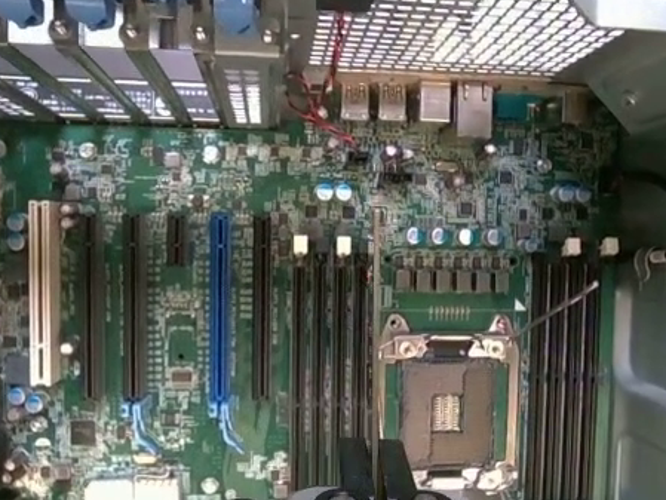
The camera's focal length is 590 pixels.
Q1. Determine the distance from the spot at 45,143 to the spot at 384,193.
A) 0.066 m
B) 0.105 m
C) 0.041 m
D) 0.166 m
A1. D

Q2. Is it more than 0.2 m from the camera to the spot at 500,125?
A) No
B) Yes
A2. B

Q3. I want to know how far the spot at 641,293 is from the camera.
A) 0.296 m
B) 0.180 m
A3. A

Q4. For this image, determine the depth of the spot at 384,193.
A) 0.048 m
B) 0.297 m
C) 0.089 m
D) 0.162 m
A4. B

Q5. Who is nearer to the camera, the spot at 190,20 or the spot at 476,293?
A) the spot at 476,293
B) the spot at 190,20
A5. B

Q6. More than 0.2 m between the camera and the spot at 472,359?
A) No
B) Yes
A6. B

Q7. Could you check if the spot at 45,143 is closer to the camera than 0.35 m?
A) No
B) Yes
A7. B

